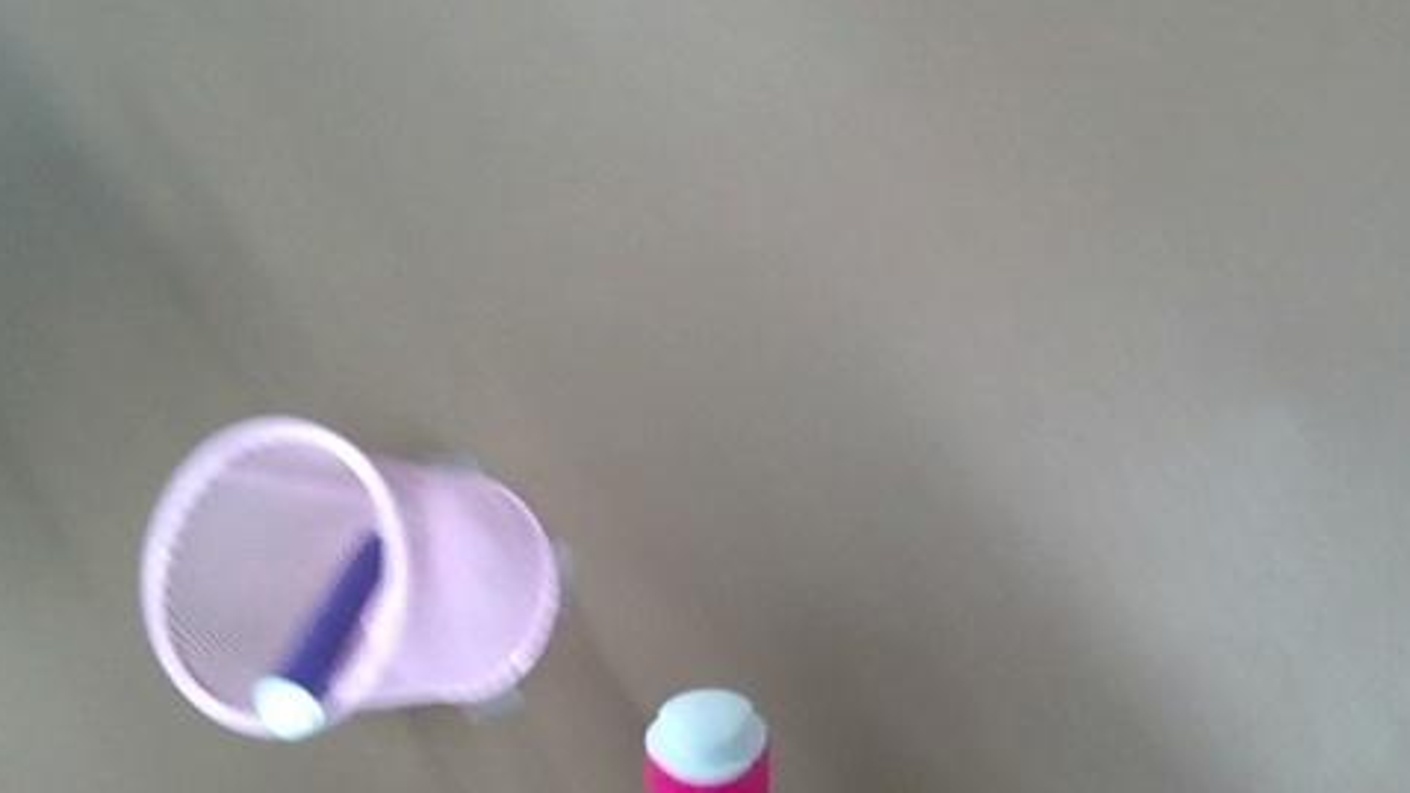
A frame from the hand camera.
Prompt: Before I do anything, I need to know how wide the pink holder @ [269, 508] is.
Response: roughly 0.081 m

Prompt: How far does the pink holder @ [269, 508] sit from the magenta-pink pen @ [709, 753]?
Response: roughly 0.263 m

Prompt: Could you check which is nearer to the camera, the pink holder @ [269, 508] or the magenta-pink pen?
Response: the magenta-pink pen

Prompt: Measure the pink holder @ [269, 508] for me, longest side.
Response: roughly 0.131 m

